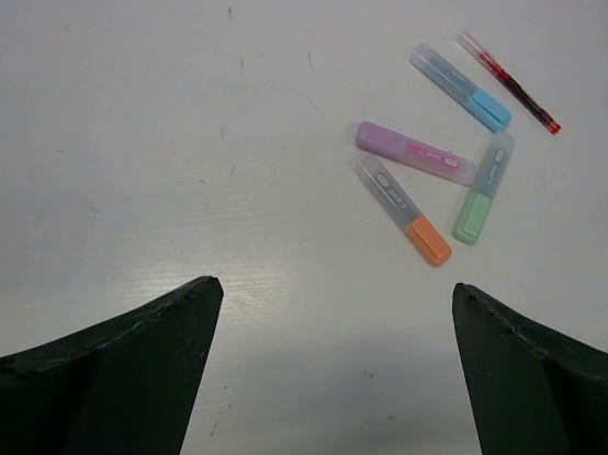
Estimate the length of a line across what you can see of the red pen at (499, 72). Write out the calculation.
Real size ≈ 14.1 cm
Edge pixels: (461, 34), (558, 131)
Size in pixels = √((558 - 461)² + (131 - 34)²) = 137 px
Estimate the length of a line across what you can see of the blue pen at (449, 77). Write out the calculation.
Real size ≈ 11.7 cm
Edge pixels: (415, 48), (506, 126)
Size in pixels = √((506 - 415)² + (126 - 48)²) = 120 px
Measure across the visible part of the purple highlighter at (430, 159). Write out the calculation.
Real size ≈ 11.7 cm
Edge pixels: (358, 132), (474, 176)
Size in pixels = √((474 - 358)² + (176 - 132)²) = 124 px
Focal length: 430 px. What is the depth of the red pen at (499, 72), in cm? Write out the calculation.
Distance = focal length × real size / size in pixels = 430 × 14.1 / 137 = 44.3 cm
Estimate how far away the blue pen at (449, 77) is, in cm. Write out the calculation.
Distance = focal length × real size / size in pixels = 430 × 11.7 / 120 = 41.9 cm
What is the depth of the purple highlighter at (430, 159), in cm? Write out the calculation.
Distance = focal length × real size / size in pixels = 430 × 11.7 / 124 = 40.6 cm
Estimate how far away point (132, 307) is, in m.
0.342
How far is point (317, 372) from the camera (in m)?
0.357
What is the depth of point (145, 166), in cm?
36.4
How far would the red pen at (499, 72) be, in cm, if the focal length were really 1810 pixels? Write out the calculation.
Distance = focal length × real size / size in pixels = 1810 × 14.1 / 137 = 186.3 cm
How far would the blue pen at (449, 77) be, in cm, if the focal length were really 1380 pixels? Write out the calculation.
Distance = focal length × real size / size in pixels = 1380 × 11.7 / 120 = 134.5 cm
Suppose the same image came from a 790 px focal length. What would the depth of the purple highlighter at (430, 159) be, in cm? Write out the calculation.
Distance = focal length × real size / size in pixels = 790 × 11.7 / 124 = 74.5 cm
